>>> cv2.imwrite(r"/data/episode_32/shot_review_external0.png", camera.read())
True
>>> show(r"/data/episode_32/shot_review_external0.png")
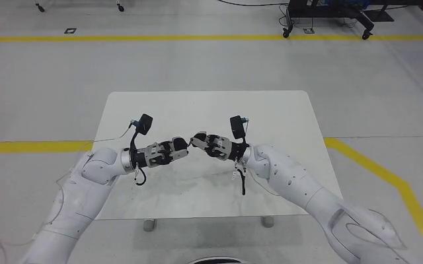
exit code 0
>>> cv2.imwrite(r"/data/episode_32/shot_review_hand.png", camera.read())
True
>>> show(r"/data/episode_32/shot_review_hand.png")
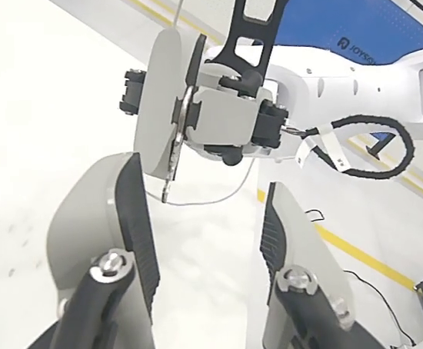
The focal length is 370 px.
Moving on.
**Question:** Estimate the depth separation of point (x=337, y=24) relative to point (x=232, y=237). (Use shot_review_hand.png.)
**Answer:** 2.433 m

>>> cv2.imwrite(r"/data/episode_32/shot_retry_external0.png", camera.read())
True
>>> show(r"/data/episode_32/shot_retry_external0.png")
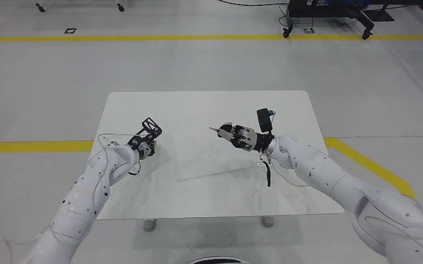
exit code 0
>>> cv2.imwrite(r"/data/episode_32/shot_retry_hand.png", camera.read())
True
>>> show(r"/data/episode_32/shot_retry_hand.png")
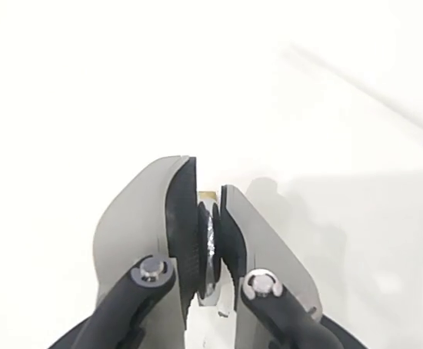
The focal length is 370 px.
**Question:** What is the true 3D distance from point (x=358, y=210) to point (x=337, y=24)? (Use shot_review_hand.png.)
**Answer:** 1.487 m

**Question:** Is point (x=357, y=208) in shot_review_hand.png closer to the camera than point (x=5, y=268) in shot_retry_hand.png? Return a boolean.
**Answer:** False

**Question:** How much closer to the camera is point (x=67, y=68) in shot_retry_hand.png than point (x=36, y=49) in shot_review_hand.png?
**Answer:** 0.319 m

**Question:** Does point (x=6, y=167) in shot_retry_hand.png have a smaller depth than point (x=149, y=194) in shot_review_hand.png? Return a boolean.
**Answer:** True

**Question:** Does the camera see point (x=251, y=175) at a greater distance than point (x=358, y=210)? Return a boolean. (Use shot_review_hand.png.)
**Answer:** False

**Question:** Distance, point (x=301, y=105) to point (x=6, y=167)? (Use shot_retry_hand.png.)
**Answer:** 0.180 m

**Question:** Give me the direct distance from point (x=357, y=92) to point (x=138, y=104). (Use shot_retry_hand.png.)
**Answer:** 0.107 m

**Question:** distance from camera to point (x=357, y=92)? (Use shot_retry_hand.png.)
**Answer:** 0.156 m

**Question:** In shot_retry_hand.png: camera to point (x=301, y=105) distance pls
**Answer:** 0.165 m

